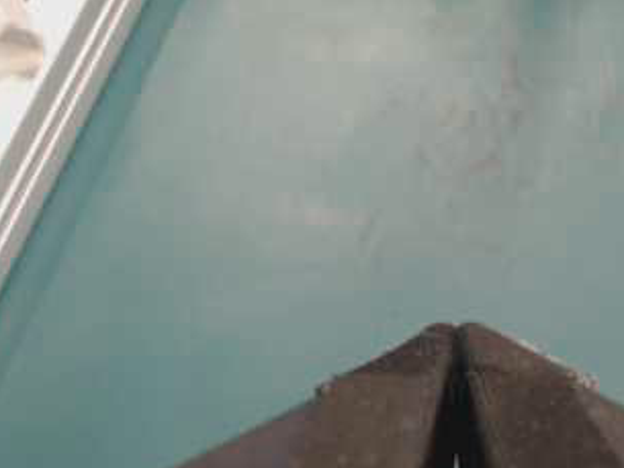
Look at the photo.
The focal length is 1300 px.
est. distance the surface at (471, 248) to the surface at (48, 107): 9.8 cm
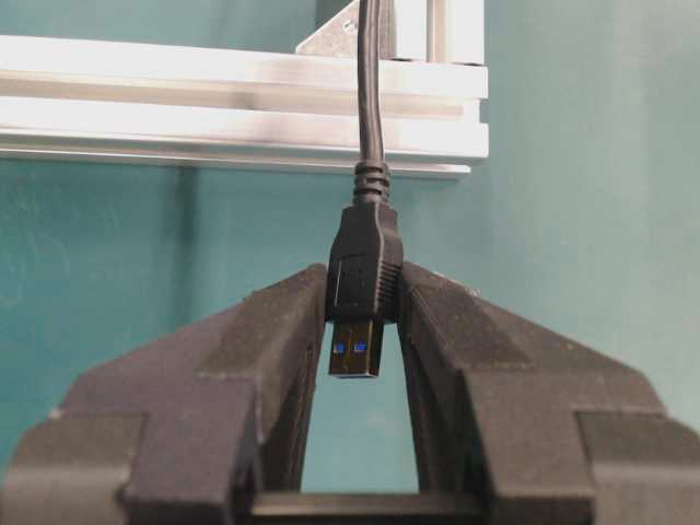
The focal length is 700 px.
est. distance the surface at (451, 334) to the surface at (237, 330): 3.0 cm
